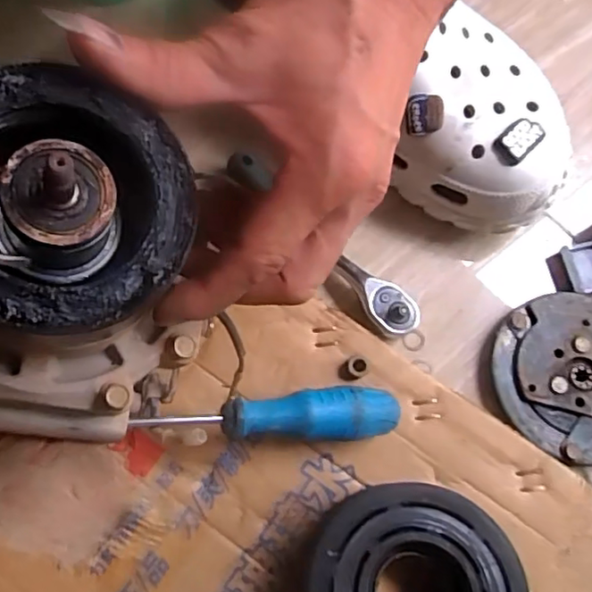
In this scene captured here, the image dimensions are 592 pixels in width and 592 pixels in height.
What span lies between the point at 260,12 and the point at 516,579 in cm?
27.4

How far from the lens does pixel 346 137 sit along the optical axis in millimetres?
198

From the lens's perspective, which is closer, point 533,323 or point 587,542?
point 587,542

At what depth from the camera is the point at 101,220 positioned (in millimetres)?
178

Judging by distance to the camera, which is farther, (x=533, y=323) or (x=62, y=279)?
(x=533, y=323)

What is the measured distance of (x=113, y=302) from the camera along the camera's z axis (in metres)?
0.18

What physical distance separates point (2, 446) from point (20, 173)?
0.20 m

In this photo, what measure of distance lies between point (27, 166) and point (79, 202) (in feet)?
0.06

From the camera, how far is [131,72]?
0.599 ft

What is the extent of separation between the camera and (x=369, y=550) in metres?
0.29

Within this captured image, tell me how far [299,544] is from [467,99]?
0.884 ft

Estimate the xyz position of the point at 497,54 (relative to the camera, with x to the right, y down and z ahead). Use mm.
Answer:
(120, -145, 377)

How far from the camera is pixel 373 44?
0.675 ft

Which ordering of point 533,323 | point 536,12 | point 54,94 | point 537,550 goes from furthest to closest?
point 536,12 > point 533,323 > point 537,550 > point 54,94

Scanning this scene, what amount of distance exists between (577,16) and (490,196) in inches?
8.04

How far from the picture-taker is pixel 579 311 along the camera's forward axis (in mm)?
384

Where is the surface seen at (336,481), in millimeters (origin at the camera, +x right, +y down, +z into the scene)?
(22, 104, 330)

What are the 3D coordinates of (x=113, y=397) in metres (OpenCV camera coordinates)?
(-0.069, 0.039, 0.218)

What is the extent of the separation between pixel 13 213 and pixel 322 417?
18.6 cm

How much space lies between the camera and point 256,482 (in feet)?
1.05

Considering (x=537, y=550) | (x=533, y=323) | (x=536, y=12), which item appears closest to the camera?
(x=537, y=550)

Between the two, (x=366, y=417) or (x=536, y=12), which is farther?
(x=536, y=12)

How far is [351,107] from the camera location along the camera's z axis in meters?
0.20
